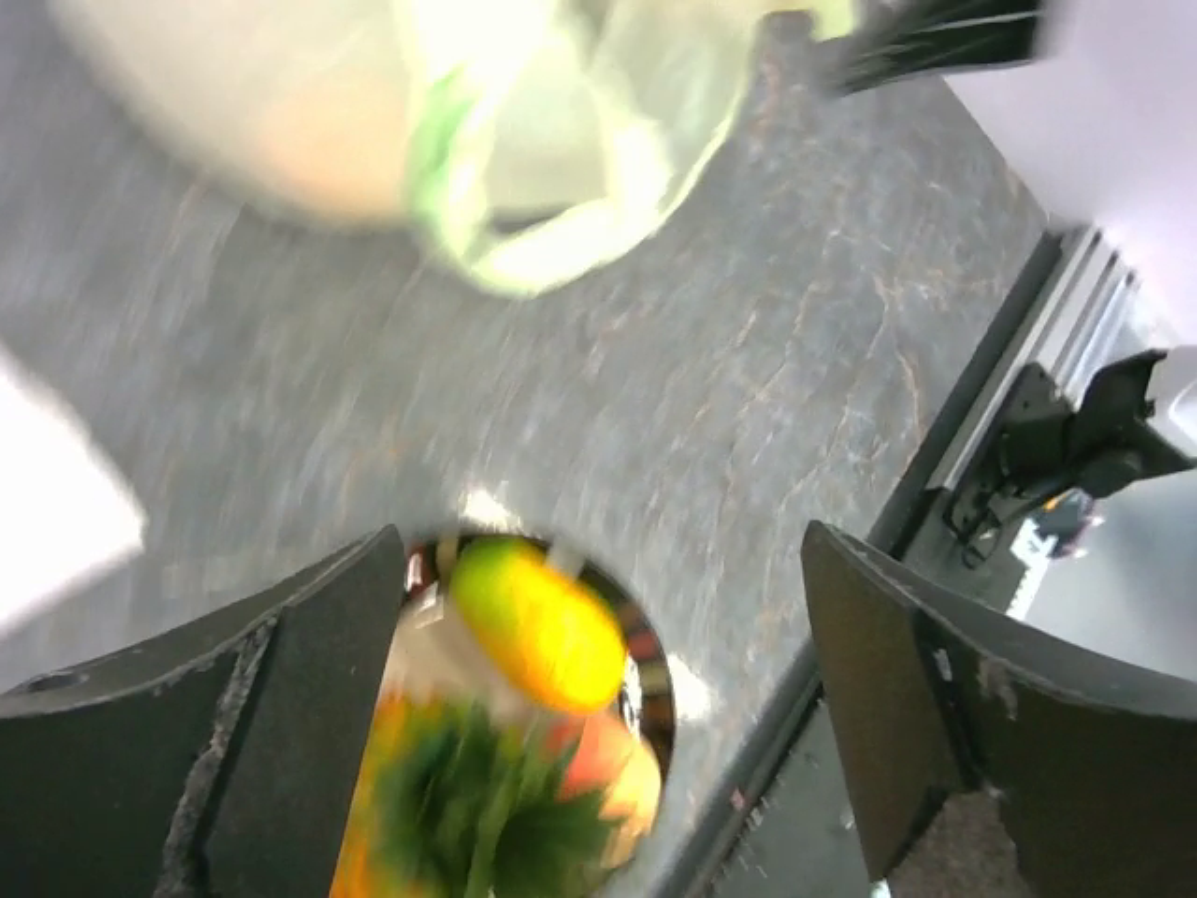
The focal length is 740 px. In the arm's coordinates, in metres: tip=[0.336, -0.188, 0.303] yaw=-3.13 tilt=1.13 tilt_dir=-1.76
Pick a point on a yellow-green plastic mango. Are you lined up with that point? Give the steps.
Yellow-green plastic mango: at (543, 625)
Spot straight below the gripper: (412, 587)
Offset right in the picture ≈ 0.058 m
Offset up in the picture ≈ -0.021 m
Picture right, in the arm's axes = (cos(yaw), sin(yaw)) = (cos(-3.13), sin(-3.13)) = (-1.000, -0.012)
Picture up, in the arm's axes = (-sin(yaw), cos(yaw)) = (0.012, -1.000)
Move = offset right × picture right + offset up × picture up = 0.058 × (-1.000, -0.012) + (-0.021) × (0.012, -1.000) = (-0.058, 0.020) m
Target = tip + move = (0.336, -0.188) + (-0.058, 0.020) = (0.278, -0.168) m
Distance to move = √((-0.058)² + 0.020²) = 0.061 m
Lined up (within 0.02 m)? 0.061 ≥ 0.02, so no
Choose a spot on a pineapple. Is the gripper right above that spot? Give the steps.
Pineapple: at (459, 812)
Spot straight below the gripper: (412, 587)
Offset right in the picture ≈ 0.004 m
Offset up in the picture ≈ -0.088 m
Picture right, in the arm's axes = (cos(yaw), sin(yaw)) = (cos(-3.13), sin(-3.13)) = (-1.000, -0.012)
Picture up, in the arm's axes = (-sin(yaw), cos(yaw)) = (0.012, -1.000)
Move = offset right × picture right + offset up × picture up = 0.004 × (-1.000, -0.012) + (-0.088) × (0.012, -1.000) = (-0.005, 0.088) m
Target = tip + move = (0.336, -0.188) + (-0.005, 0.088) = (0.331, -0.100) m
Distance to move = √((-0.005)² + 0.088²) = 0.088 m
Lined up (within 0.02 m)? 0.088 ≥ 0.02, so no
